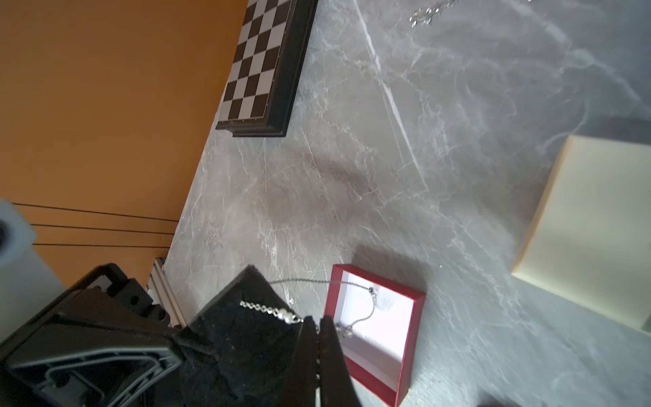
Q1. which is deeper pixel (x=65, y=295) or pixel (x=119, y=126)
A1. Pixel (x=119, y=126)

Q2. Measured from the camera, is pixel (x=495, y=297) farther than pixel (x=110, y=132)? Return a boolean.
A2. False

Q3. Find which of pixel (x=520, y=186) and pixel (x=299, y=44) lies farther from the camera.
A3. Pixel (x=299, y=44)

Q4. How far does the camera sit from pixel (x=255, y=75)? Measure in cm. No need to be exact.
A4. About 37 centimeters

